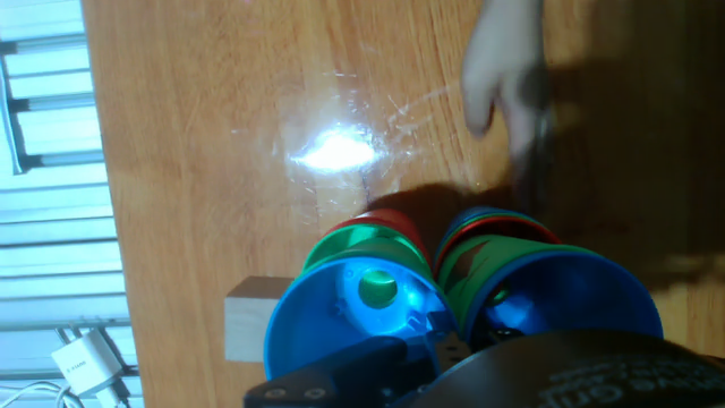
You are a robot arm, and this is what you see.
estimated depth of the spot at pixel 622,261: 39cm
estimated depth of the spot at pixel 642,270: 39cm
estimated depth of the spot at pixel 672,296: 39cm
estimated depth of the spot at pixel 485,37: 33cm
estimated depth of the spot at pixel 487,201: 39cm
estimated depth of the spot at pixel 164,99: 40cm
